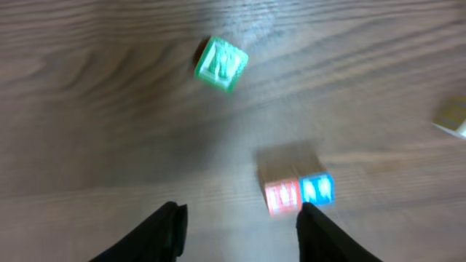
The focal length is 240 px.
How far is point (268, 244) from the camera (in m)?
0.263
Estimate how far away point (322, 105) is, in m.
0.208
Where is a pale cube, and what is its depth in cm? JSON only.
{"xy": [453, 116], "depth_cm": 21.4}
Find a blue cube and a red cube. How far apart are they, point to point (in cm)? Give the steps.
Blue cube: at (317, 188), depth ≈ 20.5 cm
Red cube: at (282, 196), depth ≈ 20.4 cm
Gap across the image ≈ 3.1 cm
Depth gap = 20.5 − 20.4 = 0.1 cm
Total distance = √(gap across the image² + depth gap²) = √(3.1² + 0.1²) = 3.1 cm
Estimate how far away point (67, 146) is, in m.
0.198
